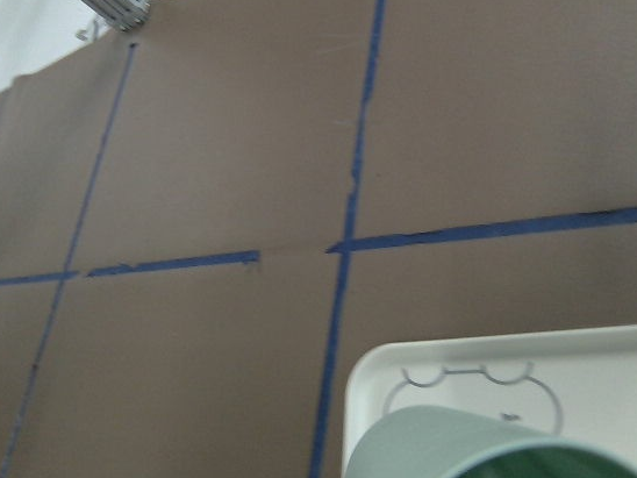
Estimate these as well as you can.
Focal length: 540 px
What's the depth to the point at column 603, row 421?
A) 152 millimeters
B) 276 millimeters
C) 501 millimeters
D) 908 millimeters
B
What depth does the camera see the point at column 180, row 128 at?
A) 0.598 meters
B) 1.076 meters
A
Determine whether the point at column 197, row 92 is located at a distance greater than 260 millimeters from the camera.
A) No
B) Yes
B
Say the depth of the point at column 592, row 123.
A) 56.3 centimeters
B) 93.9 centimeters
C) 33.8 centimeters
C
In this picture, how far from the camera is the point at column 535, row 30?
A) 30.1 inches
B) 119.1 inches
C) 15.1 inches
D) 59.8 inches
C
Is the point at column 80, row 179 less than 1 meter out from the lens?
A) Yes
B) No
A
